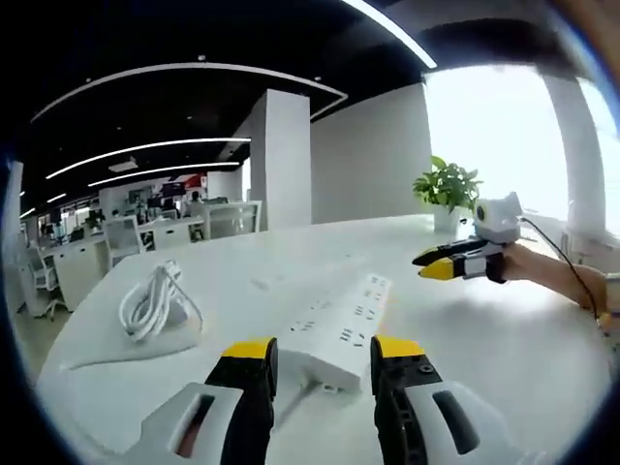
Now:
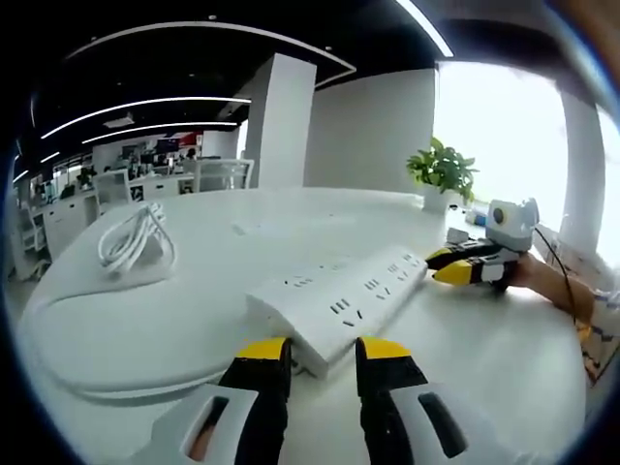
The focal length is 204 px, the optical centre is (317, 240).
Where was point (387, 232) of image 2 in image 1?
[406, 266]
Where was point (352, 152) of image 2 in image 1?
[355, 181]
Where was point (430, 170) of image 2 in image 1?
[436, 189]
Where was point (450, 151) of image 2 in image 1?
[454, 167]
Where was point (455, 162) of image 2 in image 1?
[459, 177]
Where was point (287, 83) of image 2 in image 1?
[283, 119]
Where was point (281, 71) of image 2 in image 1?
[275, 106]
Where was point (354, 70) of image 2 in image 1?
[345, 97]
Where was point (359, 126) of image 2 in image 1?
[359, 153]
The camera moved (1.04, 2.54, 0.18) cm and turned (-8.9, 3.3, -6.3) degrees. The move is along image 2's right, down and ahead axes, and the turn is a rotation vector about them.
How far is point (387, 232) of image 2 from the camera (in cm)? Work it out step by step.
In image 1: (406, 266)
Lens distortion: too large to triangulate
Depth ≈ 38.1 cm
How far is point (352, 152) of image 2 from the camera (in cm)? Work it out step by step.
In image 1: (355, 181)
Lens distortion: too large to triangulate
Depth ≈ 247.8 cm
